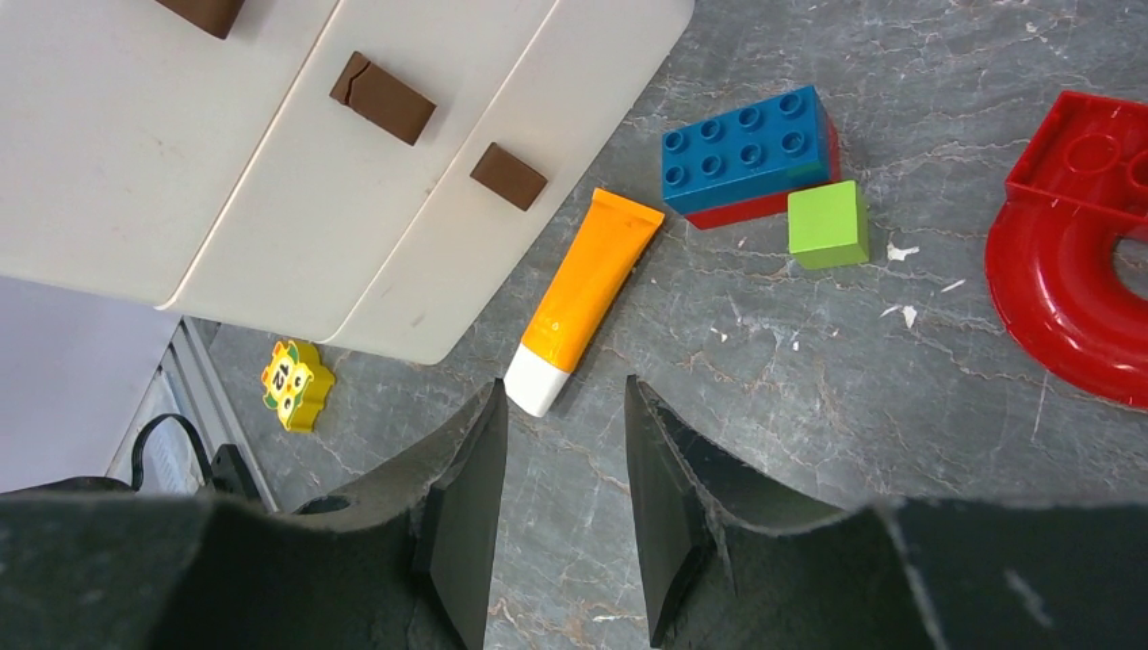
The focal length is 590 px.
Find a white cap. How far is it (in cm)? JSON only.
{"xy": [536, 379], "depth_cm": 29.3}
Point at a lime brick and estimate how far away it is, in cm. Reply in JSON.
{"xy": [826, 209], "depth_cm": 21.8}
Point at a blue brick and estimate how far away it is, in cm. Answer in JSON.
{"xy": [752, 155], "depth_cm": 22.6}
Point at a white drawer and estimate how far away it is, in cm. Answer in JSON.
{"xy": [336, 183], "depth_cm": 25.0}
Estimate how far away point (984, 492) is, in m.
0.192
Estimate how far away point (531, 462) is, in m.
0.307
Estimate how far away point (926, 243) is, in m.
0.217
